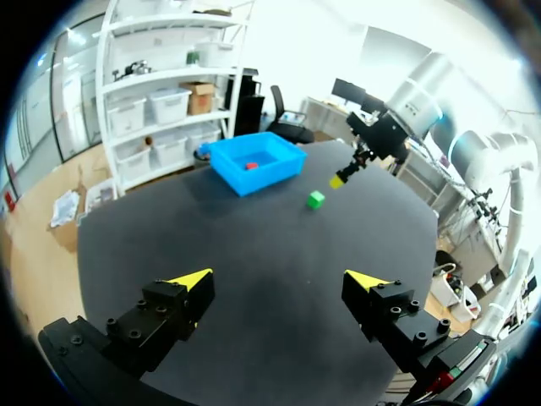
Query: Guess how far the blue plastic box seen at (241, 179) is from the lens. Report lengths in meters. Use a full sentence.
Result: The blue plastic box seen at (241, 179) has a depth from the camera of 0.383 meters.
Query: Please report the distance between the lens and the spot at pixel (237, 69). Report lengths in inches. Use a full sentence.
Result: The distance from the camera to the spot at pixel (237, 69) is 44.5 inches.
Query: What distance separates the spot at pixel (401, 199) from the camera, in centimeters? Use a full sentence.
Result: Relative to the camera, the spot at pixel (401, 199) sits at a depth of 61.9 centimeters.
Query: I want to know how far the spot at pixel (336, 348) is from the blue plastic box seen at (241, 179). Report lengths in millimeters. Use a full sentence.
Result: As the crow flies, the spot at pixel (336, 348) to the blue plastic box seen at (241, 179) is 381 millimeters.
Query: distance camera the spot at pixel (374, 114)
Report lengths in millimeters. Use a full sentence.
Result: The spot at pixel (374, 114) appears at a camera distance of 2243 millimeters.
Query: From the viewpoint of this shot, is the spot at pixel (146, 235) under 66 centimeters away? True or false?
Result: True.
